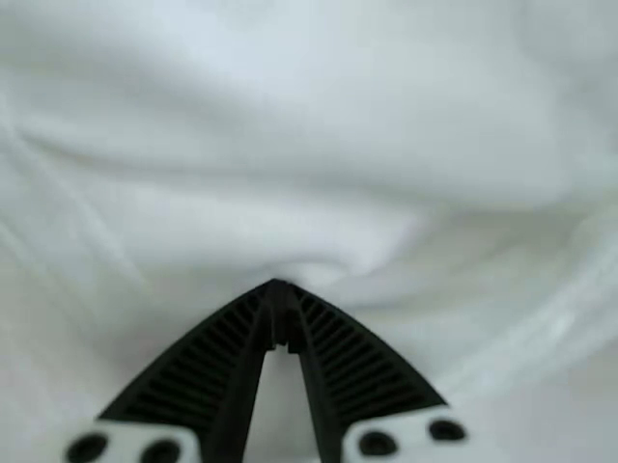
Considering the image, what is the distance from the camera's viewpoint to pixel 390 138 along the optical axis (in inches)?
4.59

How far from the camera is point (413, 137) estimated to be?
0.384 ft

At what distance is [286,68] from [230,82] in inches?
0.57

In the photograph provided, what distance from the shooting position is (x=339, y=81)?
0.11 meters

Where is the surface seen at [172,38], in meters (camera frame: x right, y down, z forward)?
(-0.032, -0.046, 0.104)

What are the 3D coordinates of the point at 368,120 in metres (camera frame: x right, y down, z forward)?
(0.016, -0.030, 0.115)

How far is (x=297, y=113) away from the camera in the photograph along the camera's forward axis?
11.3cm

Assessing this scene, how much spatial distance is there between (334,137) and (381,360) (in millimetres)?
58

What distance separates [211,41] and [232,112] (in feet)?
0.06

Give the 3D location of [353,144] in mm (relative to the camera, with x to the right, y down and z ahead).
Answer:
(12, -23, 116)

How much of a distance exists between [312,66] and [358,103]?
1.5 cm

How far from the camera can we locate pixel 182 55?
0.345 feet

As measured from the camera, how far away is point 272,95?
111 millimetres

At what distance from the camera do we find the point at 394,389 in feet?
0.32

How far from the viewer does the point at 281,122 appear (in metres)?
0.11

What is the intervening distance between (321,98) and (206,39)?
0.103 feet

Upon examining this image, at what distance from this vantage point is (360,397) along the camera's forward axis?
0.09 meters
